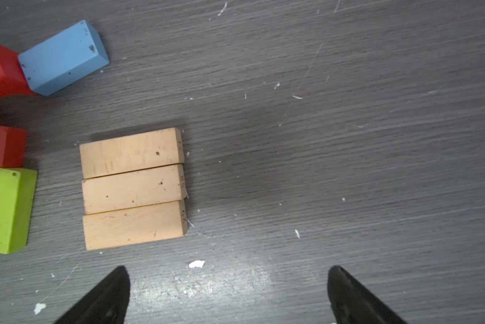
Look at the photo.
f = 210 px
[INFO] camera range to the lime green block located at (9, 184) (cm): 16.3
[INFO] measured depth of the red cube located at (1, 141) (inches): 6.4
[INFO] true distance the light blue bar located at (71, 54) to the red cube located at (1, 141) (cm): 8.5
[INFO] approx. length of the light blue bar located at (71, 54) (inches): 2.5
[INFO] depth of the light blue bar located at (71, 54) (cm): 15.9
